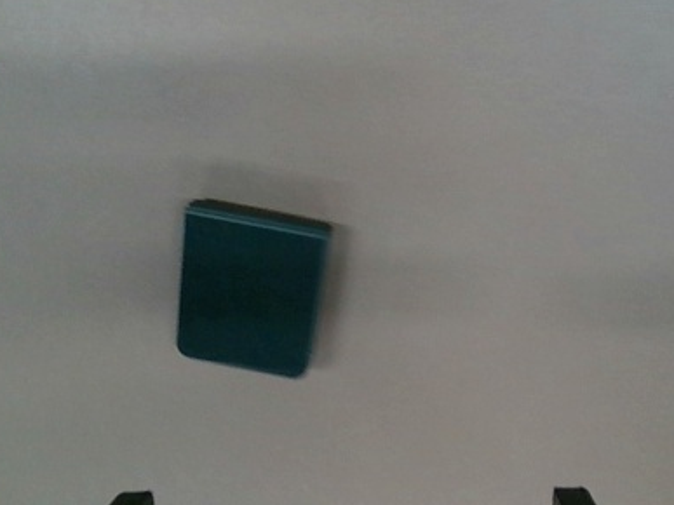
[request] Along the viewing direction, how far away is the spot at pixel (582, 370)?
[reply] About 34.0 cm
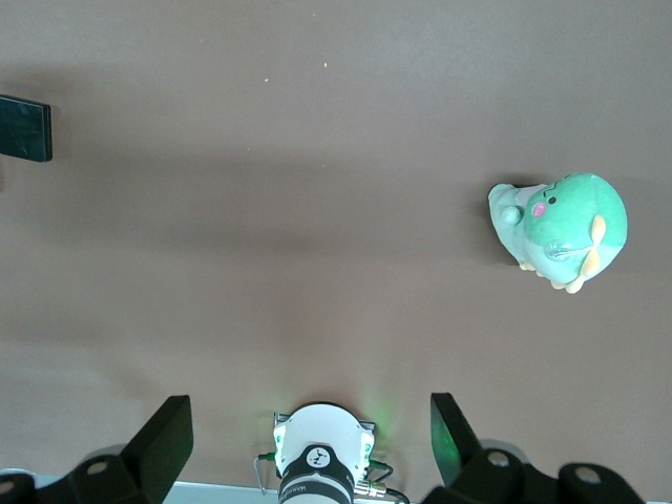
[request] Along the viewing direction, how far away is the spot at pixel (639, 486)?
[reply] About 76.2 cm
